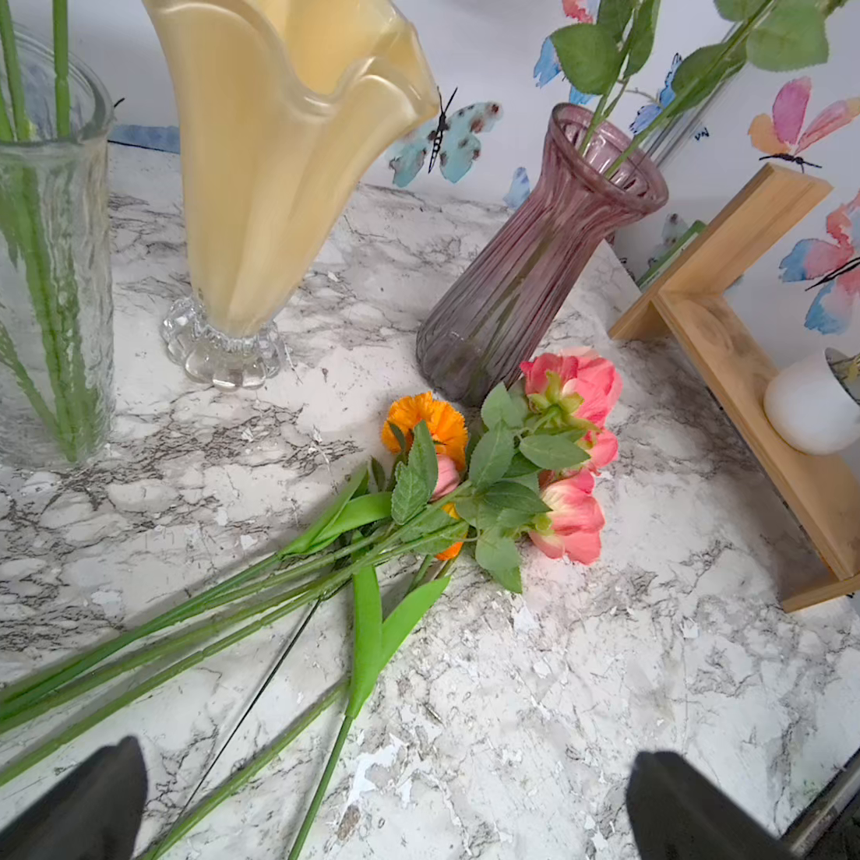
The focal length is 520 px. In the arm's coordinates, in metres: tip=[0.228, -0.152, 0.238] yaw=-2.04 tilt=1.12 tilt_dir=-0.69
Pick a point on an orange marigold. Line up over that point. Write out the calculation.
Orange marigold: at (416, 410)
Where the gripper would land: (205, 833)
Gap right in the picture ≈ 0.109 m
Gap up in the picture ≈ 0.267 m
Picture right, in the arm's axes = (cos(yaw), sin(yaw)) = (cos(-2.04), sin(-2.04)) = (-0.452, -0.892)
Picture up, in the arm's axes = (-sin(yaw), cos(yaw)) = (0.892, -0.452)
Move = gap right × picture right + gap up × picture up = 0.109 × (-0.452, -0.892) + 0.267 × (0.892, -0.452) = (0.189, -0.218) m
New position = tip + move = (0.228, -0.152) + (0.189, -0.218) = (0.417, -0.370) m
Distance to move = √(0.189² + (-0.218)²) = 0.289 m
Lined up before moving (within 0.02 m)? 0.289 ≥ 0.02, so no
